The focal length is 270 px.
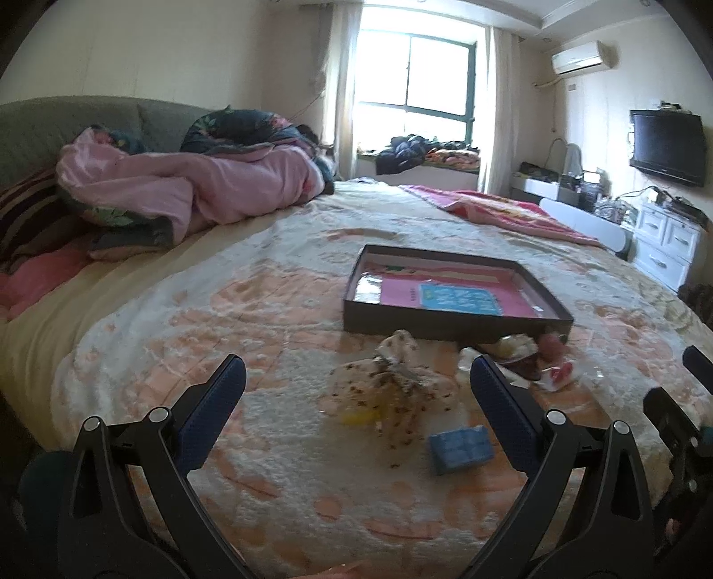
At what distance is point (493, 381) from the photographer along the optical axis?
87mm

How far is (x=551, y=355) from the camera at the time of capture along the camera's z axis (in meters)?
0.25

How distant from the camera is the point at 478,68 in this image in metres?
2.40

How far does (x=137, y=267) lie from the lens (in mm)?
425

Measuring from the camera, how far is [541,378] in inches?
8.65

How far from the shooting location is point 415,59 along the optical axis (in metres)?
2.61

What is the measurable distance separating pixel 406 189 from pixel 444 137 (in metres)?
2.06

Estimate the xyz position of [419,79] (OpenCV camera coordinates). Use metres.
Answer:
(0.820, -2.626, 2.757)

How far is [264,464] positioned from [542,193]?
113.73 inches

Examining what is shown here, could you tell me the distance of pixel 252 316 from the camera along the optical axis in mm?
319

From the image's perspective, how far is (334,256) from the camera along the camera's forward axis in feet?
1.79

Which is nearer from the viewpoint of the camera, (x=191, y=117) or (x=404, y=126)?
(x=191, y=117)

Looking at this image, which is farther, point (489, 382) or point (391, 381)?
point (391, 381)

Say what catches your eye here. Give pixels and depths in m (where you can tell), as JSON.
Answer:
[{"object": "dotted fabric bow clip", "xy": [394, 392], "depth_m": 0.183}, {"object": "blue box", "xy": [461, 448], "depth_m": 0.151}, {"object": "fluffy peach-and-white blanket", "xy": [249, 321], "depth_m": 0.308}, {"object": "red blanket", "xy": [499, 209]}, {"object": "wall TV", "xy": [665, 147]}, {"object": "shallow dark tray", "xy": [450, 328], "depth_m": 0.290}]

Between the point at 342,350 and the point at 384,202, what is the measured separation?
3.184 feet

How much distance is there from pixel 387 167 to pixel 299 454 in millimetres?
2949

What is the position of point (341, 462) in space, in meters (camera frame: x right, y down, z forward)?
(-0.010, 0.123, 0.159)

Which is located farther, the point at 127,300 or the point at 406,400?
the point at 127,300
